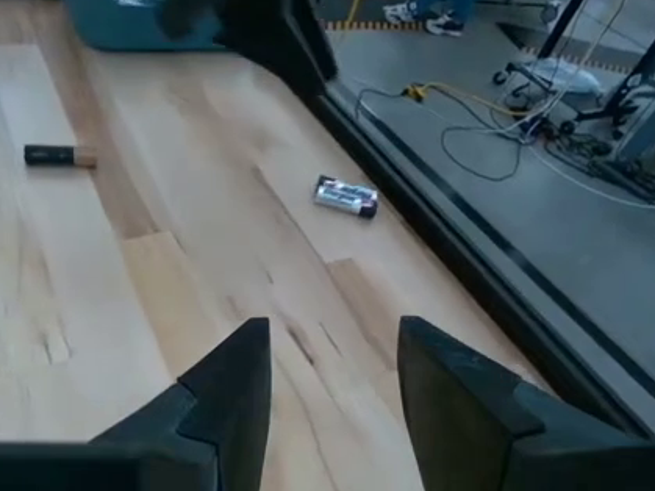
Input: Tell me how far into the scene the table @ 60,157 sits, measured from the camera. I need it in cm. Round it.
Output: about 34 cm
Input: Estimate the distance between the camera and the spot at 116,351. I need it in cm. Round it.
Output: about 26 cm
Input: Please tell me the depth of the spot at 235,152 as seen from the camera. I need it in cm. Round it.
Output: about 42 cm
